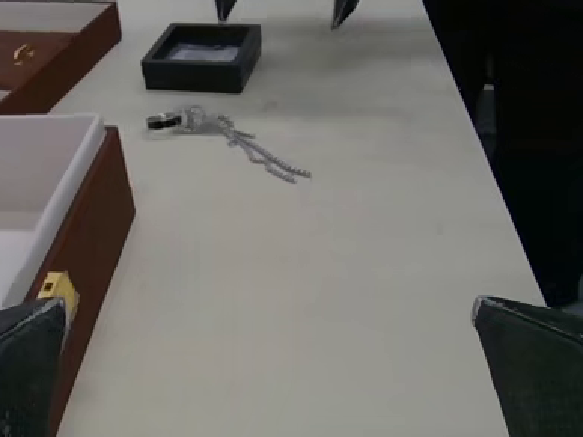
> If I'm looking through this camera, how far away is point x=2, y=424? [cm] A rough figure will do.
7
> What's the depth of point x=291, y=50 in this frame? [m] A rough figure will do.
0.45
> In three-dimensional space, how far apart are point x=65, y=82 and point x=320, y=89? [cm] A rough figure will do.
17
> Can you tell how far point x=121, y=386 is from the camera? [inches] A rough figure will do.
9
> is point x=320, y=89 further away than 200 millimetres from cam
yes
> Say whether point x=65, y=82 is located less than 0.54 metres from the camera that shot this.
yes
